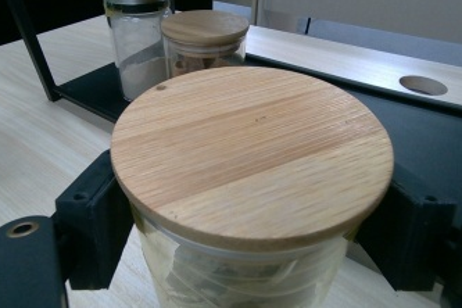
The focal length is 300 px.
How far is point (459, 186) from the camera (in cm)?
25.1
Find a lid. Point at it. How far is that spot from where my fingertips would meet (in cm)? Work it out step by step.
Where the fingertips would meet: pixel (235, 159), depth: about 11.2 cm
Lid: pixel (250, 149), depth: about 7.8 cm
Ahead = object depth - fingertip depth = 7.8 - 11.2 = -3.4 cm
Right of the fingertips: about 0.1 cm
Down from the fingertips: about -0.5 cm
Distance = sqrt(ahead^2 + right^2 + down^2) = sqrt((-3.4)^2 + 0.1^2 + (-0.5)^2) = 3.4 cm
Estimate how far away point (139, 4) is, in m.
0.273
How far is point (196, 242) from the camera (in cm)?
6.2
